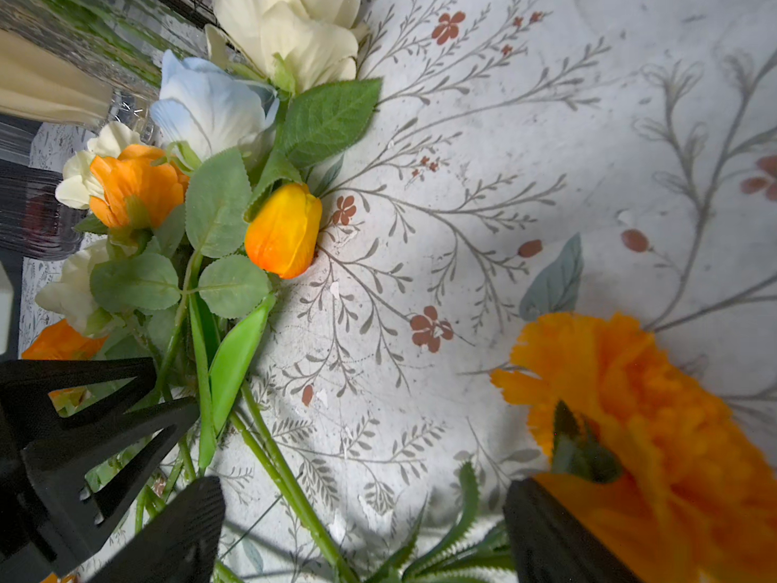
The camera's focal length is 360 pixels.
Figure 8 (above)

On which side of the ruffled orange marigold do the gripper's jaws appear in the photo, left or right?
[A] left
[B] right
[B]
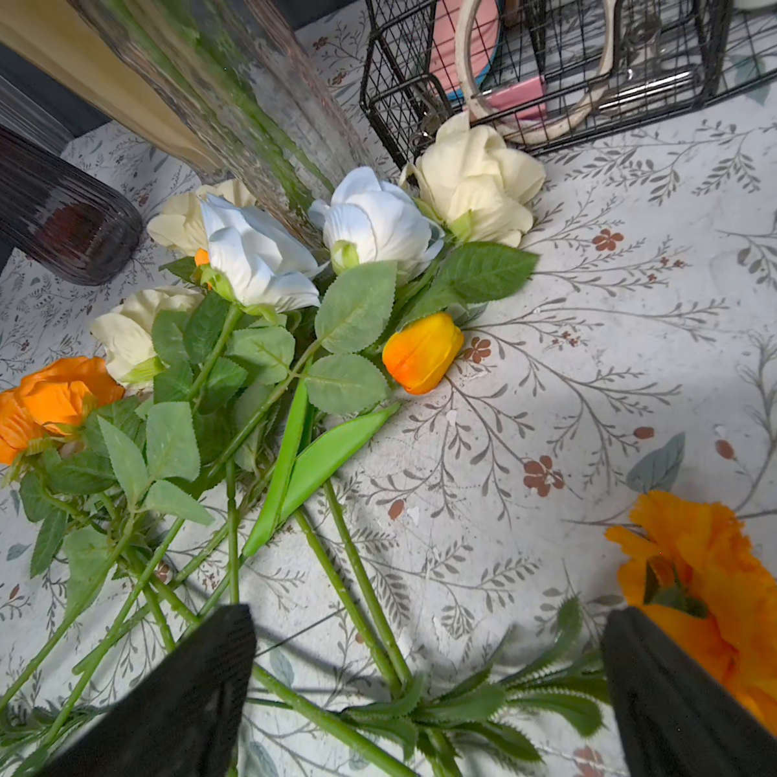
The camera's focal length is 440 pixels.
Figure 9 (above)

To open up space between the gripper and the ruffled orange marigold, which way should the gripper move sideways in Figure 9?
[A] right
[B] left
[B]
